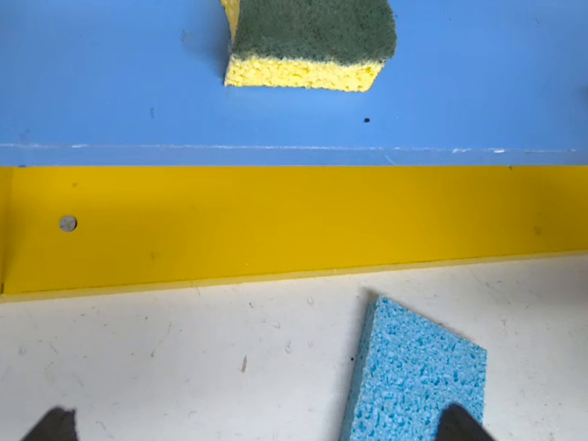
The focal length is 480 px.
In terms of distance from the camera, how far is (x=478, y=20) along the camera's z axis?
25.4 centimetres

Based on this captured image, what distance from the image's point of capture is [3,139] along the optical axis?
14.0 centimetres

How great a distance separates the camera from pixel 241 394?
27.9cm

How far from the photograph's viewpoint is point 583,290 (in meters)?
0.401

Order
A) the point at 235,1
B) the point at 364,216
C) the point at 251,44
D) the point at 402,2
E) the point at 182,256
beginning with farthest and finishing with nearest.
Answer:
1. the point at 364,216
2. the point at 182,256
3. the point at 402,2
4. the point at 235,1
5. the point at 251,44

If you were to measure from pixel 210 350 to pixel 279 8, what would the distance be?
18.3cm

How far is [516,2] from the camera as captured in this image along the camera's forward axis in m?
0.275

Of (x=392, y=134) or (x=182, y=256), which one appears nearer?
(x=392, y=134)

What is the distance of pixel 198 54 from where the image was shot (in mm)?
181

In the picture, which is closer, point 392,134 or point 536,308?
point 392,134

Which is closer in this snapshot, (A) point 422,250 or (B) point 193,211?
(B) point 193,211

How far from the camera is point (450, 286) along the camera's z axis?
35.8 centimetres

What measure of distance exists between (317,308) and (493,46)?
0.174m

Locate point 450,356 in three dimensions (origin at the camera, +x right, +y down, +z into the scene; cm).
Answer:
(9.3, 7.4, 31.7)

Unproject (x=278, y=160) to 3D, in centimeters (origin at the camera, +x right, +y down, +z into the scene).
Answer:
(-0.7, -2.2, 18.1)

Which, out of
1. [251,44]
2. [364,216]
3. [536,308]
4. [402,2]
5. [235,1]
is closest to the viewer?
[251,44]

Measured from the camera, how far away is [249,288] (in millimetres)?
304

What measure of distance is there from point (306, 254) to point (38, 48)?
201mm

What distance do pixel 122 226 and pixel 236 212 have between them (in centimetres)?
7.1

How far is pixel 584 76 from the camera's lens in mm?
263

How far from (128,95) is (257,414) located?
184mm

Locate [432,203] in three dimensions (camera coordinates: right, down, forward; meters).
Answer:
(0.100, -0.014, 0.369)

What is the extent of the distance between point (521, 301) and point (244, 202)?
213mm
